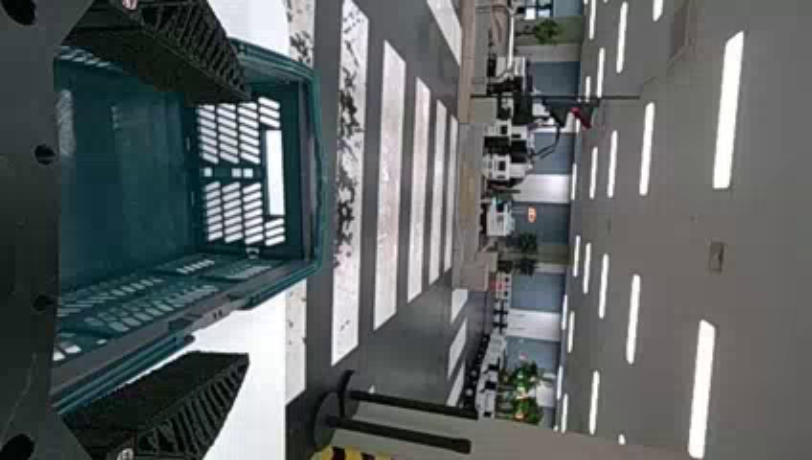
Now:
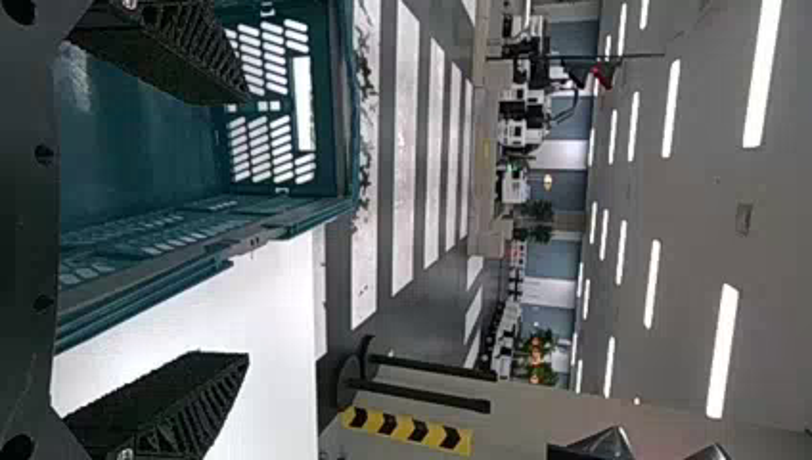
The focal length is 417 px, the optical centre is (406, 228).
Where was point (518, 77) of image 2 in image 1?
[501, 114]
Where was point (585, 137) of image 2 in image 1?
[567, 171]
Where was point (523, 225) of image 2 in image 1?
[508, 257]
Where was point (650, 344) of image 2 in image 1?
[632, 378]
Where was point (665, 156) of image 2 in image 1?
[643, 193]
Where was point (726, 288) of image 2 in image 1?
[703, 324]
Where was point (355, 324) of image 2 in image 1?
[335, 360]
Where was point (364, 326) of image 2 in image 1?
[344, 362]
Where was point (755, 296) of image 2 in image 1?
[730, 333]
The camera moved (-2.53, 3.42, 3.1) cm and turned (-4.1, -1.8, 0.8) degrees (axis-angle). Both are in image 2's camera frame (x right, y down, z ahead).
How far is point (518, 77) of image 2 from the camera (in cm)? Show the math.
Match in image 1: (501, 114)
Lens distortion: small
With the camera's turn undone = (501, 114) rotated by (4.1, 1.8, -0.8) degrees = (515, 79)
Disparity in x = 515 - 518 = -3 px, too small to triangulate
Estimated depth ≈ 852.2 cm
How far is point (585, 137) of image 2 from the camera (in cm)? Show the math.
Match in image 1: (567, 171)
Lens distortion: small
With the camera's turn undone = (567, 171) rotated by (4.1, 1.8, -0.8) degrees = (583, 137)
Disparity in x = 583 - 585 = -2 px, too small to triangulate
Estimated depth ≈ 1301.7 cm
